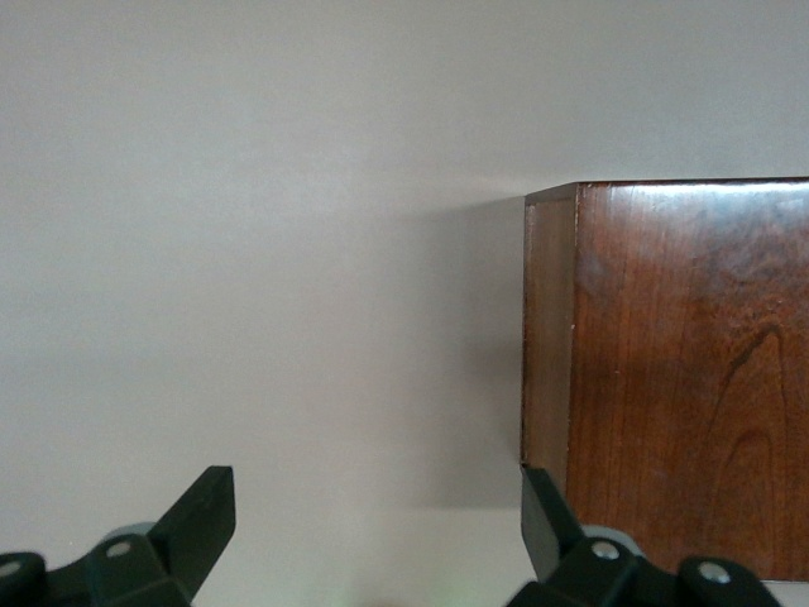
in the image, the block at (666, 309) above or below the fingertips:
above
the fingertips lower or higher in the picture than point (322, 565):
higher
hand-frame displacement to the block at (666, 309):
right: 8 in / up: 2 in / forward: 9 in
